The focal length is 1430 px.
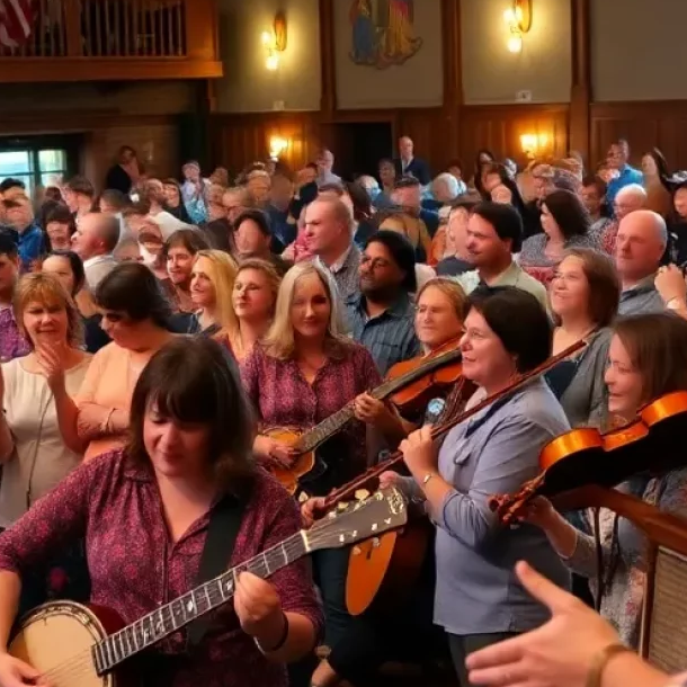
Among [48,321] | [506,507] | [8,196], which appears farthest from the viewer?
[8,196]

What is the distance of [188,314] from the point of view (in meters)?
5.54

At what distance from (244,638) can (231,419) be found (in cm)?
39

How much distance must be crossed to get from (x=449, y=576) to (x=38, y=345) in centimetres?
169

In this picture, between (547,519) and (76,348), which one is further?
(76,348)

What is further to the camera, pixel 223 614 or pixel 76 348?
pixel 76 348

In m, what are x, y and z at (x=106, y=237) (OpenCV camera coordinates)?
(-1.15, -0.52, 6.90)

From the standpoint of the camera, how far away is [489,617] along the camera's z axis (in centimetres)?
303

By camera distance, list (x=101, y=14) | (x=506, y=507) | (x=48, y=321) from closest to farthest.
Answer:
(x=506, y=507) < (x=48, y=321) < (x=101, y=14)

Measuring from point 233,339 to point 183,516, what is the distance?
2.30 metres

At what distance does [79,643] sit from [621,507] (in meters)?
1.07

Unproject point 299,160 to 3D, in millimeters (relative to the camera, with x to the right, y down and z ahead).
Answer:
(-580, -2384, 18536)

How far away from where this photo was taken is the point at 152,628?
8.28 ft

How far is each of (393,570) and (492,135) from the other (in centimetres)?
1334

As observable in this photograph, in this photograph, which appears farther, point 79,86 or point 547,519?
point 79,86

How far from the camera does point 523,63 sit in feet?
52.8

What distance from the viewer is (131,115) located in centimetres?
1858

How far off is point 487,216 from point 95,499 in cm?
275

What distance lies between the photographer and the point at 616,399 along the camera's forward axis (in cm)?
279

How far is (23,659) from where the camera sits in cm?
268

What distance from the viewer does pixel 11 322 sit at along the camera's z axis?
199 inches

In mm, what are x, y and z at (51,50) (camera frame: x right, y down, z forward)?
(-3401, -3414, 16520)

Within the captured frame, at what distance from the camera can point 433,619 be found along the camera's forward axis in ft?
11.2
